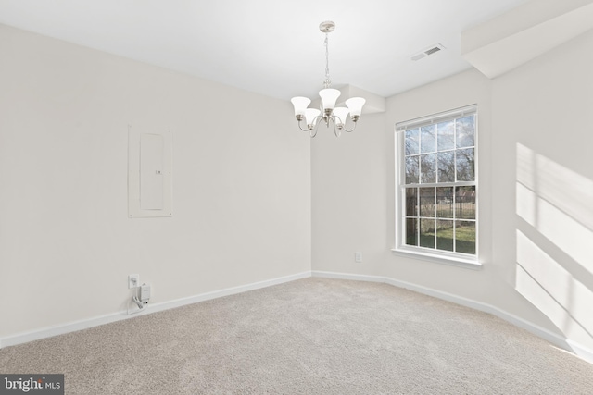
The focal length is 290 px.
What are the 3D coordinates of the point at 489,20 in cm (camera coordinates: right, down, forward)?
(151, -138, 223)

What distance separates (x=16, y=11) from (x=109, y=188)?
1429mm

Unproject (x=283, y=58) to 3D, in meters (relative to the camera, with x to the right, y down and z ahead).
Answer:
(-0.13, -1.36, 2.81)

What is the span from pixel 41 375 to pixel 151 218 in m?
1.41

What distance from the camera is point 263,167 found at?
3.73m

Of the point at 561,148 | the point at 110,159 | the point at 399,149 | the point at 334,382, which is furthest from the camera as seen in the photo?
the point at 399,149

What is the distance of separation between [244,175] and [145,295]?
5.45 ft

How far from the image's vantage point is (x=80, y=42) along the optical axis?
2.48 meters

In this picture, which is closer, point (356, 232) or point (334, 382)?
point (334, 382)

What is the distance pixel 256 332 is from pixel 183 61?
2647mm

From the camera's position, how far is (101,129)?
2621 mm

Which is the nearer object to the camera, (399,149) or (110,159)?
(110,159)

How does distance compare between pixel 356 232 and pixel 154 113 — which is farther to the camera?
pixel 356 232

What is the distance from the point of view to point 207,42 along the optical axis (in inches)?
99.2

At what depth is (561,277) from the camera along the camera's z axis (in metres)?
2.17

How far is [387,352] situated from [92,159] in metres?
2.95

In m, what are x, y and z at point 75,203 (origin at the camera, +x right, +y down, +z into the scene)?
(-1.92, 0.05, 2.50)

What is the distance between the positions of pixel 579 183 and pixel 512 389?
1492mm

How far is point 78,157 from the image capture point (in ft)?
8.23

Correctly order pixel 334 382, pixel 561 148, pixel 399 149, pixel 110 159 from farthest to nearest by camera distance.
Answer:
pixel 399 149
pixel 110 159
pixel 561 148
pixel 334 382

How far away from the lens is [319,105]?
3.98 m

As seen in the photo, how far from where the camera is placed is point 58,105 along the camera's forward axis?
7.96 ft

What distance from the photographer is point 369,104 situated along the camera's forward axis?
12.0 feet
